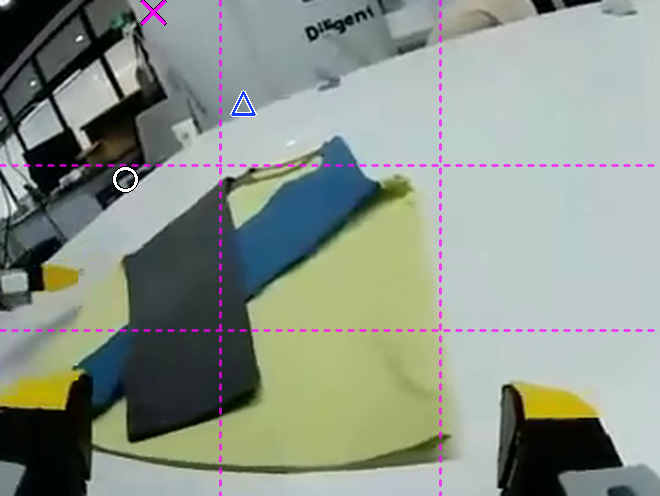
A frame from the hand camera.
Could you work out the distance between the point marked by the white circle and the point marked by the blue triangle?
approximately 98.9 cm

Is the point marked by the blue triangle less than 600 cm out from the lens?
yes

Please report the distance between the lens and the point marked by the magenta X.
approximately 227.9 cm

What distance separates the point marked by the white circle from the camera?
approximately 226.2 cm

